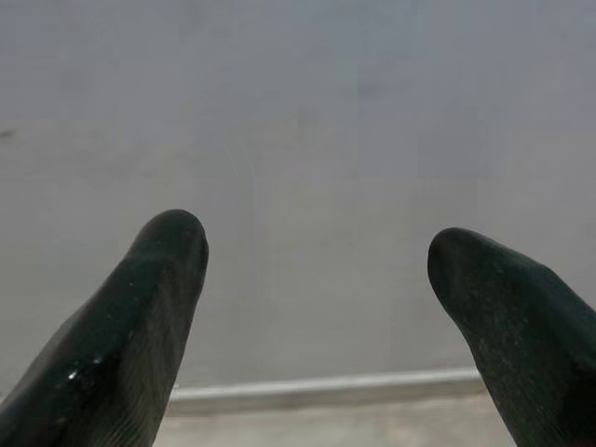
**Which has the larger distance to the camera, the pale skirting strip @ [326, 390] or pixel [164, 276]? Return JSON.**
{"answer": "pale skirting strip @ [326, 390]"}

**Which has the larger distance to the camera, pixel [535, 298] or pixel [235, 150]? Return JSON.**
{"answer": "pixel [235, 150]"}

**Which has the larger distance to the camera, pixel [209, 425] or pixel [515, 328]? Return JSON.**
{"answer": "pixel [209, 425]"}

**Which has the larger distance to the camera, pixel [424, 400] or pixel [322, 123]? Return JSON.**
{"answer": "pixel [424, 400]"}

